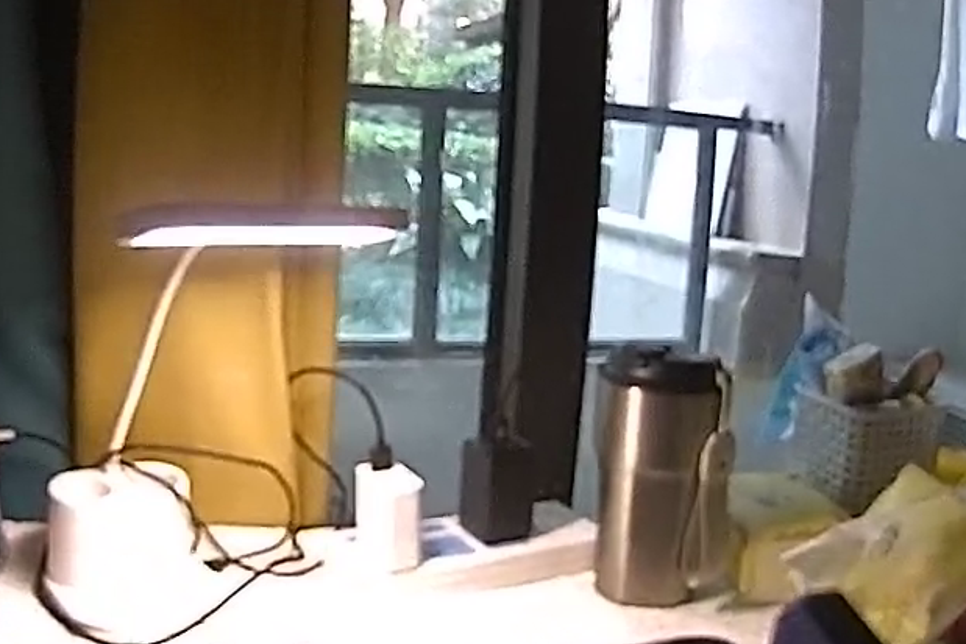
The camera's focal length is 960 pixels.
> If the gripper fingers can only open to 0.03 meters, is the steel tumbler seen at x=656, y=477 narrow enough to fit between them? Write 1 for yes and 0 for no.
0
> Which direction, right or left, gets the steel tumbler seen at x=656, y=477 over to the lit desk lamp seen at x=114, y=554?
left
